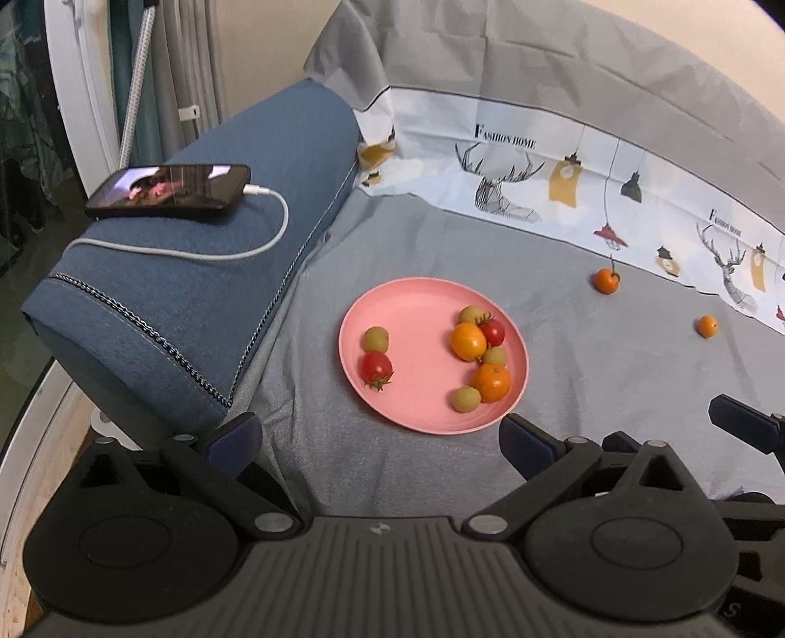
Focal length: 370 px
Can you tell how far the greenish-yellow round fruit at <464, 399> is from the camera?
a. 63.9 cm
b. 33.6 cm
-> b
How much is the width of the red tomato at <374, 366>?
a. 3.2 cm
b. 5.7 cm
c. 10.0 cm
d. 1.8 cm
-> a
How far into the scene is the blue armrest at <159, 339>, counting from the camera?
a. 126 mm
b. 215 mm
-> b
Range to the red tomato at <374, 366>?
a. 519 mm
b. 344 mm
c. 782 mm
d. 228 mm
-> b
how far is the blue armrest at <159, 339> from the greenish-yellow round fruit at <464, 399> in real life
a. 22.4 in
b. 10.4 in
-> b
